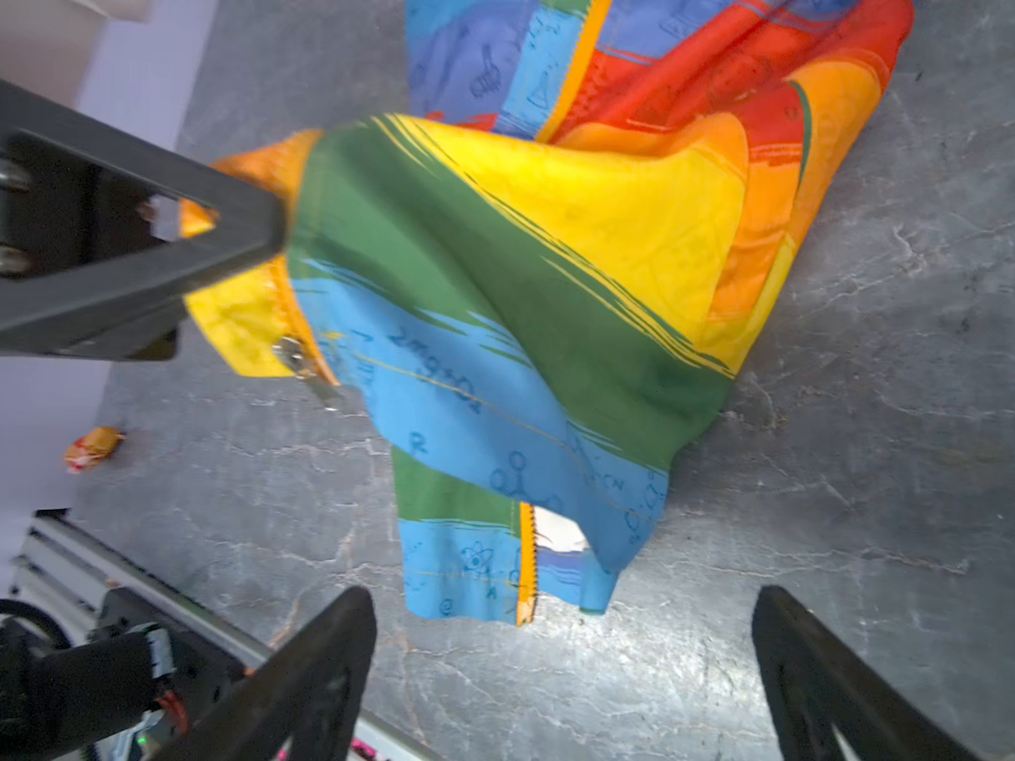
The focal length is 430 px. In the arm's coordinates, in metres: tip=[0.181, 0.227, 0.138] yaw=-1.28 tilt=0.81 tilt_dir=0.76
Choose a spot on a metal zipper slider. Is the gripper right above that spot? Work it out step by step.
Metal zipper slider: at (287, 350)
Where the gripper would land: (670, 537)
Gap right in the picture ≈ -0.092 m
Gap up in the picture ≈ 0.064 m
Picture right, in the arm's axes = (cos(yaw), sin(yaw)) = (cos(-1.28), sin(-1.28)) = (0.287, -0.958)
Picture up, in the arm's axes = (-sin(yaw), cos(yaw)) = (0.958, 0.287)
Move = gap right × picture right + gap up × picture up = -0.092 × (0.287, -0.958) + 0.064 × (0.958, 0.287) = (0.035, 0.107) m
New position = tip + move = (0.181, 0.227) + (0.035, 0.107) = (0.216, 0.334) m
Distance to move = √(0.035² + 0.107²) = 0.113 m
Lined up (within 0.02 m)? 0.113 ≥ 0.02, so no
